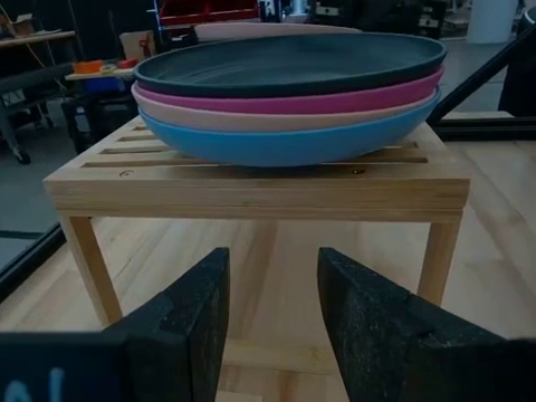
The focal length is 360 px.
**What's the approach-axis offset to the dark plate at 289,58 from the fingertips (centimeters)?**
Still 20.9 centimeters.

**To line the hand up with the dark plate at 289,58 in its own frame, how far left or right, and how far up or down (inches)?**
The sideways and vertical offset from the gripper's axis to the dark plate at 289,58 is 0.9 inches right and 2.6 inches up.

